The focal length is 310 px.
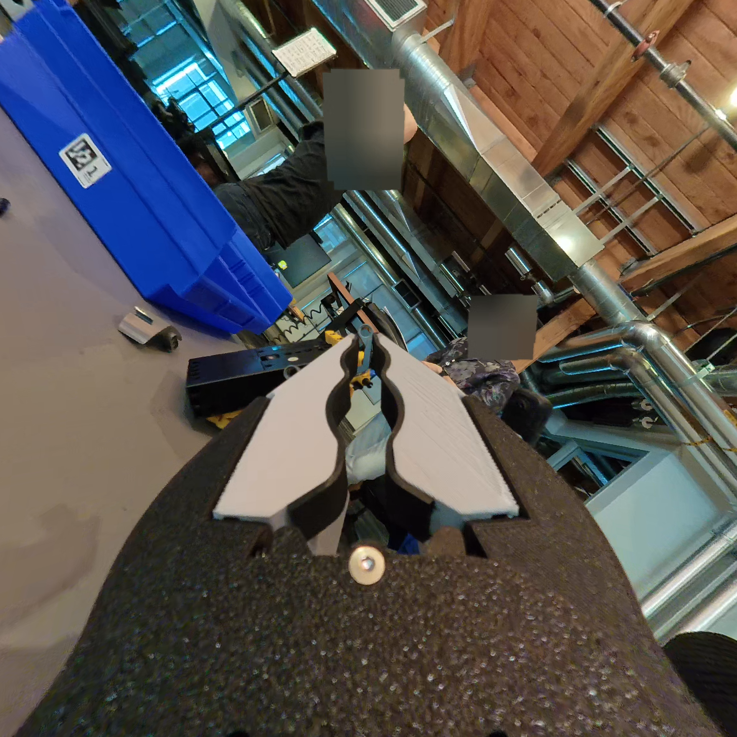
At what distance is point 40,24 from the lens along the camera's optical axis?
27.0cm

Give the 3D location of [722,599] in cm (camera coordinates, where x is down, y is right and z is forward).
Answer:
(138.0, 211.4, 184.8)

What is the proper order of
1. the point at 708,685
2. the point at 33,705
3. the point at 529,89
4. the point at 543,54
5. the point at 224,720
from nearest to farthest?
the point at 224,720
the point at 33,705
the point at 708,685
the point at 543,54
the point at 529,89

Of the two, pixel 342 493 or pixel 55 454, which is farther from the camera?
pixel 55 454

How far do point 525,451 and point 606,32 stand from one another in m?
3.270

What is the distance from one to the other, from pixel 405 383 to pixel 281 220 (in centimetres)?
143.8

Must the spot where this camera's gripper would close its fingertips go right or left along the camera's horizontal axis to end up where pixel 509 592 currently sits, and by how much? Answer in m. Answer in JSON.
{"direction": "right", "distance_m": 0.022}

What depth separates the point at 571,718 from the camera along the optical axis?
0.038m

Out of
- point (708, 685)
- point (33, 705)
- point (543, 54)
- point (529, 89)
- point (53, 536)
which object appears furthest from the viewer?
point (529, 89)

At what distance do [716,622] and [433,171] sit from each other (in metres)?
4.684

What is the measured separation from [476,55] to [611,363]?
2.962 m

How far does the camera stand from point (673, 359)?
1.969m

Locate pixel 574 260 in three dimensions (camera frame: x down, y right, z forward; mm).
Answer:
(-791, 1509, 2270)

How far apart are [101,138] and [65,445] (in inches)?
11.59

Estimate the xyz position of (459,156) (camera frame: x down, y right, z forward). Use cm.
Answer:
(-174.4, 75.0, 254.3)

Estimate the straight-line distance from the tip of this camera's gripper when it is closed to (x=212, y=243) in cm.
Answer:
19.2

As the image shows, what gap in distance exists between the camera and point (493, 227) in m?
3.586

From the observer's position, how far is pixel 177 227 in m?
0.262

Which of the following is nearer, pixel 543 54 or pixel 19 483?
pixel 19 483

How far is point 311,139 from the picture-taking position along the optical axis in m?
1.297

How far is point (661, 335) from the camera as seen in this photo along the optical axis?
197.7 centimetres

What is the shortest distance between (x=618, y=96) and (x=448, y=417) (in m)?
3.298

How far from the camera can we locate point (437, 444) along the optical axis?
0.080m

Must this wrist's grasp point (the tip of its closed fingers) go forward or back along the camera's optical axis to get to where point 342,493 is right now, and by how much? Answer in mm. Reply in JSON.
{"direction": "back", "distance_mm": 76}

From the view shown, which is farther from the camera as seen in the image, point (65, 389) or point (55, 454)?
point (65, 389)

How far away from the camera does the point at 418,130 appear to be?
11.715 ft

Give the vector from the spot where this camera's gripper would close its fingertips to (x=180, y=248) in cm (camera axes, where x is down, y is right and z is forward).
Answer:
(-8.7, -15.9, 10.8)
